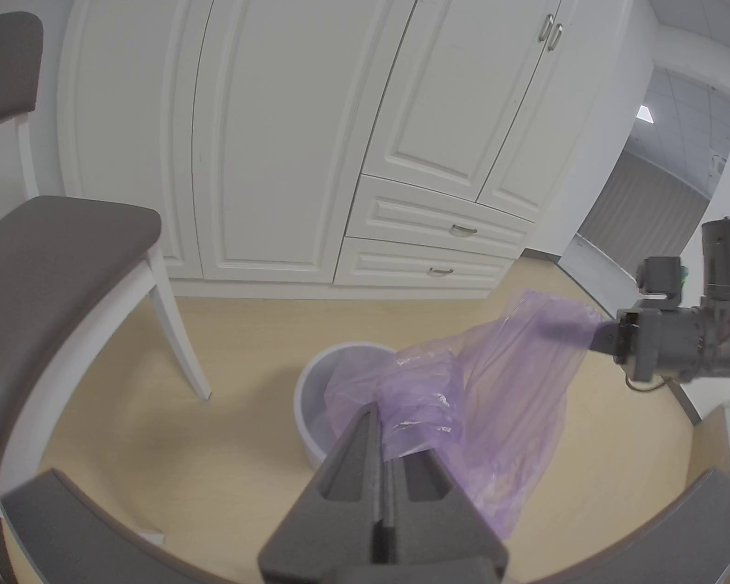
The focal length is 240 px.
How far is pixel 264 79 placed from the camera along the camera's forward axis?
36.5cm

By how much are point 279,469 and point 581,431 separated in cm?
101.4

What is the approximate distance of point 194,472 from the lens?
0.353 metres

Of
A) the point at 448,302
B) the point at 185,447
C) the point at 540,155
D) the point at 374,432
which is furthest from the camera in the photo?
the point at 448,302

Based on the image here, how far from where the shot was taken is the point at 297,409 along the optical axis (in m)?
0.311

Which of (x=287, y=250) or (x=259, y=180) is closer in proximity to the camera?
(x=259, y=180)

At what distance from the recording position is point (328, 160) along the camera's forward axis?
0.522 metres

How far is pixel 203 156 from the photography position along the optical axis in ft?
1.421

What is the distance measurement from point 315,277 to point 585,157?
2205mm

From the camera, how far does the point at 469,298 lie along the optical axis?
3.510 ft

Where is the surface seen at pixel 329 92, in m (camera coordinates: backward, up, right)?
(-0.416, 0.423, -0.082)

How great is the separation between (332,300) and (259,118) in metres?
0.596

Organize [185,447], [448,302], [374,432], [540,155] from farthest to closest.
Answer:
[448,302], [540,155], [185,447], [374,432]

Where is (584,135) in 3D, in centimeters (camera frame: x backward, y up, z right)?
(-58.3, 59.9, 82.5)

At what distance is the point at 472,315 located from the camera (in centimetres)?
99.5

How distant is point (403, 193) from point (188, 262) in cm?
63.1

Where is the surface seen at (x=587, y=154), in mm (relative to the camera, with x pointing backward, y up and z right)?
(-1253, 1090, 1748)

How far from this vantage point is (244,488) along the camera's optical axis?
1.196 feet

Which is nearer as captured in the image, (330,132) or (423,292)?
(330,132)

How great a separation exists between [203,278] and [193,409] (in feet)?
1.218

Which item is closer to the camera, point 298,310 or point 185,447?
point 185,447

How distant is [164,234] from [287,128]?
1.362ft

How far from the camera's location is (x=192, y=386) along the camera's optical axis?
44.4cm
